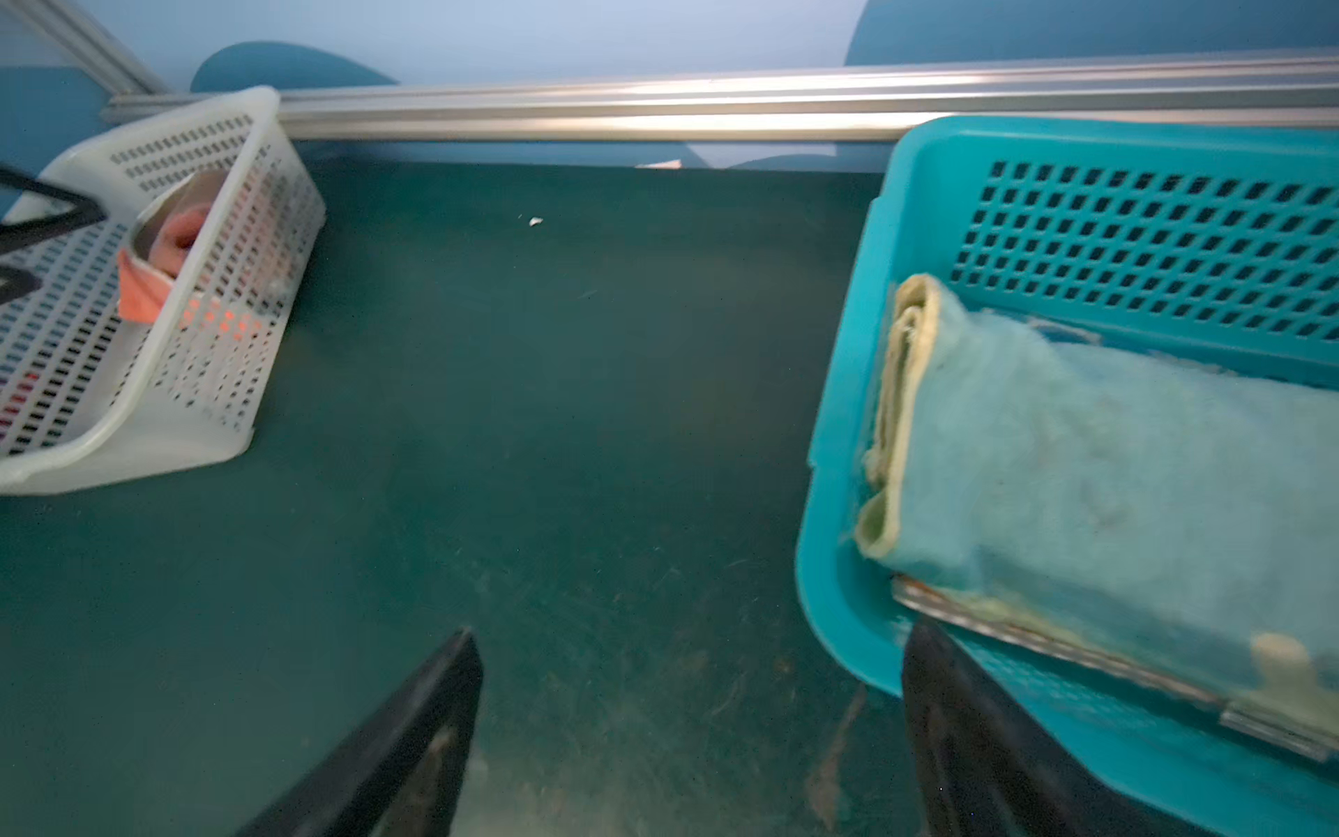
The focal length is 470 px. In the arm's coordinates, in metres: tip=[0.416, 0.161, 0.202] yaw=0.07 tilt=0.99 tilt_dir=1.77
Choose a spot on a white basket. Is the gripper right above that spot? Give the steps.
White basket: pixel (123, 399)
Where the gripper would land: (735, 668)
Gap right in the picture ≈ -0.356 m
Gap up in the picture ≈ 0.136 m
Picture right, in the arm's axes = (cos(yaw), sin(yaw)) = (cos(0.07), sin(0.07)) = (0.998, 0.070)
Picture up, in the arm's axes = (-sin(yaw), cos(yaw)) = (-0.070, 0.998)
Move = gap right × picture right + gap up × picture up = -0.356 × (0.998, 0.070) + 0.136 × (-0.070, 0.998) = (-0.365, 0.111) m
New position = tip + move = (0.416, 0.161) + (-0.365, 0.111) = (0.051, 0.272) m
Length of the move = √((-0.365)² + 0.111²) = 0.382 m
Lined up (within 0.02 m)? 0.382 ≥ 0.02, so no
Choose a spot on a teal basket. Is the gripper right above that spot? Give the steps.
Teal basket: pixel (1160, 236)
Where the gripper would land: (735, 668)
Gap right in the picture ≈ 0.239 m
Gap up in the picture ≈ 0.182 m
Picture right, in the arm's axes = (cos(yaw), sin(yaw)) = (cos(0.07), sin(0.07)) = (0.998, 0.070)
Picture up, in the arm's axes = (-sin(yaw), cos(yaw)) = (-0.070, 0.998)
Move = gap right × picture right + gap up × picture up = 0.239 × (0.998, 0.070) + 0.182 × (-0.070, 0.998) = (0.226, 0.198) m
New position = tip + move = (0.416, 0.161) + (0.226, 0.198) = (0.642, 0.359) m
Length of the move = √(0.226² + 0.198²) = 0.300 m
Lined up (within 0.02 m)? 0.300 ≥ 0.02, so no
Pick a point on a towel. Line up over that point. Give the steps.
Towel: pixel (1104, 492)
Where the gripper would land: (735, 668)
Gap right in the picture ≈ 0.176 m
Gap up in the picture ≈ 0.064 m
Picture right, in the arm's axes = (cos(yaw), sin(yaw)) = (cos(0.07), sin(0.07)) = (0.998, 0.070)
Picture up, in the arm's axes = (-sin(yaw), cos(yaw)) = (-0.070, 0.998)
Move = gap right × picture right + gap up × picture up = 0.176 × (0.998, 0.070) + 0.064 × (-0.070, 0.998) = (0.171, 0.076) m
New position = tip + move = (0.416, 0.161) + (0.171, 0.076) = (0.587, 0.237) m
Length of the move = √(0.171² + 0.076²) = 0.187 m
Lined up already (within 0.02 m)? 0.187 ≥ 0.02, so no
